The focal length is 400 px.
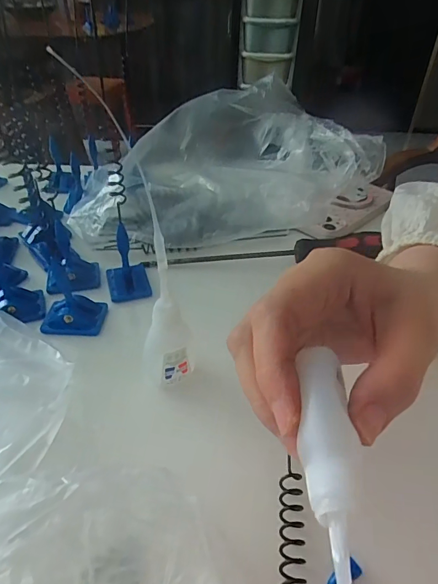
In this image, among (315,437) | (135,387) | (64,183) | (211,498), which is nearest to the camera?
(315,437)

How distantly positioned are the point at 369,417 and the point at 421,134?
103.67 inches

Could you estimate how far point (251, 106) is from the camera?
42.6 centimetres

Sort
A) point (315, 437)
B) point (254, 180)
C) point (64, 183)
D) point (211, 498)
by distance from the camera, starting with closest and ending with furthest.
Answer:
point (315, 437)
point (211, 498)
point (254, 180)
point (64, 183)

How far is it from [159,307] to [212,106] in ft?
0.871

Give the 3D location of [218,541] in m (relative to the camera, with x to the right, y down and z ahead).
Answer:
(0.000, 0.120, 0.194)

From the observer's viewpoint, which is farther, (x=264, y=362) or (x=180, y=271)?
(x=180, y=271)

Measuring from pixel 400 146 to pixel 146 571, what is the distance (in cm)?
279.9

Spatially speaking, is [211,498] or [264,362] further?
[211,498]

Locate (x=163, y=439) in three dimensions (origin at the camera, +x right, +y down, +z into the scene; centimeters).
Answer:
(-3.4, 9.0, 24.6)

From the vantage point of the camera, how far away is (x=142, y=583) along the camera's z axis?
182mm

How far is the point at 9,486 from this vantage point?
0.156m

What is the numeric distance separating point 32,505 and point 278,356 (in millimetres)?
110

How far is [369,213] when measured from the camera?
445 mm

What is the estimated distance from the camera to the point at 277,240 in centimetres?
41.1

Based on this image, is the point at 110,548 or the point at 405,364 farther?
the point at 110,548

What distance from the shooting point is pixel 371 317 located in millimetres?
186

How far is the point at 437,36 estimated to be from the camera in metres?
1.564

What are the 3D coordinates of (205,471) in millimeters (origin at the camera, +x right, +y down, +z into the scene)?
(-8, 104, 233)

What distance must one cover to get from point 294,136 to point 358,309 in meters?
0.328

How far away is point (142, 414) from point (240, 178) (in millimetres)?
219

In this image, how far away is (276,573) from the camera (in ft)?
0.604

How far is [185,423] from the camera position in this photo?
258 millimetres
